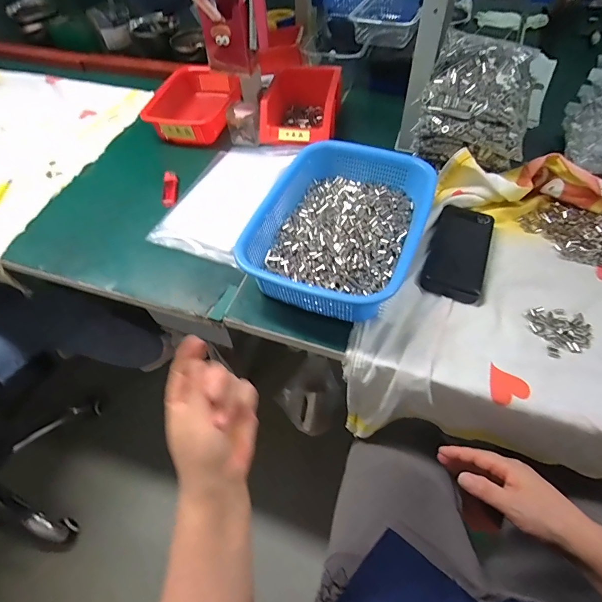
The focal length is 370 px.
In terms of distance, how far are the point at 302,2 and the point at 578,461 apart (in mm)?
1003

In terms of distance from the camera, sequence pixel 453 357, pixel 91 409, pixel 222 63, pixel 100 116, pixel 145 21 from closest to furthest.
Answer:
pixel 453 357, pixel 222 63, pixel 100 116, pixel 145 21, pixel 91 409

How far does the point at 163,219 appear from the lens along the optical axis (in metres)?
0.595

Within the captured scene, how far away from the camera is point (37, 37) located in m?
1.011

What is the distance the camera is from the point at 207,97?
820mm

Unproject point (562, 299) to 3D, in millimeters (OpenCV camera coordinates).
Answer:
(330, -2, 466)

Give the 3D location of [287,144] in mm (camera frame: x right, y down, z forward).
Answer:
(-25, -278, 657)

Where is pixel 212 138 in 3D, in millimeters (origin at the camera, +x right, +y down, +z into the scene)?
(-170, -312, 712)

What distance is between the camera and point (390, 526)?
1.485ft

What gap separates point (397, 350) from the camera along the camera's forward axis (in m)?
0.441

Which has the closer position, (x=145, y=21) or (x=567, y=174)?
(x=567, y=174)

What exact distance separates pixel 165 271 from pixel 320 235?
230 millimetres

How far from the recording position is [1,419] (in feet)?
2.404

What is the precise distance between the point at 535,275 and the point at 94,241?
2.095 feet

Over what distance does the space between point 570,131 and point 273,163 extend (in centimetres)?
51.8

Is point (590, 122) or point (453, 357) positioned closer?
point (453, 357)

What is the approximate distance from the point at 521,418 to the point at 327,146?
0.450 metres

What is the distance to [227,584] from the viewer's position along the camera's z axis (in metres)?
0.291

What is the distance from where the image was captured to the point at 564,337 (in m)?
0.440

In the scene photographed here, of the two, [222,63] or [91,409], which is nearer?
[222,63]

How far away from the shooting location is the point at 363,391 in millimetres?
472

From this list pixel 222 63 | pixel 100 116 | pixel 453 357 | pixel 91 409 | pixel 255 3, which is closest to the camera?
pixel 453 357

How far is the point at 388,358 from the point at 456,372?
3.03 inches
